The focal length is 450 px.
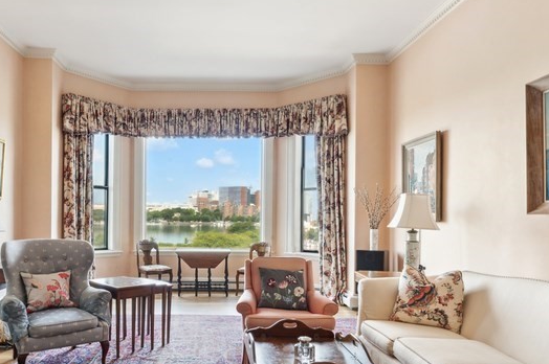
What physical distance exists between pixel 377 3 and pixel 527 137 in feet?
6.34

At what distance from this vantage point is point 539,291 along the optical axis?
2.93 meters

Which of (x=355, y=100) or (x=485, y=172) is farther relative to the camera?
(x=355, y=100)

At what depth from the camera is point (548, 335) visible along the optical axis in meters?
2.68

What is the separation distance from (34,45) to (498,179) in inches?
193

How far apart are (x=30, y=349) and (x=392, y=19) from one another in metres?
4.49

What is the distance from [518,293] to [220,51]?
397 centimetres

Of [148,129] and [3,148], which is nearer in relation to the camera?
[3,148]

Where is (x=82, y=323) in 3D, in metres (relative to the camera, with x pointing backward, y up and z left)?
(-3.13, -1.06, 1.44)

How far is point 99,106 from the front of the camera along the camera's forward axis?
6.00 meters

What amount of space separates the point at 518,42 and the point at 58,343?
12.9ft

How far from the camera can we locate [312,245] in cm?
706

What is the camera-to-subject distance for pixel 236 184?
24.5 feet

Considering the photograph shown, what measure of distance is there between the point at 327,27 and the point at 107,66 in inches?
112

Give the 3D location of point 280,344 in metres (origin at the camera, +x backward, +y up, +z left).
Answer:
(-2.86, -1.04, -0.02)

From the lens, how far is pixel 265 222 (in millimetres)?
7191

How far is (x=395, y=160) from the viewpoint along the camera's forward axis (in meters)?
5.78

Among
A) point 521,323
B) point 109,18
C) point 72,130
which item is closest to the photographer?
point 521,323

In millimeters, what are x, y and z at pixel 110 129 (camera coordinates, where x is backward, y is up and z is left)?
(-6148, 740, 2326)

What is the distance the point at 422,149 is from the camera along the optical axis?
5.03 m

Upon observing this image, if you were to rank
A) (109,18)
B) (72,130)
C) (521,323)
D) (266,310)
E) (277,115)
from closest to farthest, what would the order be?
(521,323) → (266,310) → (109,18) → (72,130) → (277,115)

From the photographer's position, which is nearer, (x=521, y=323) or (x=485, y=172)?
(x=521, y=323)

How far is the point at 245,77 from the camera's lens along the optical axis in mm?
6589
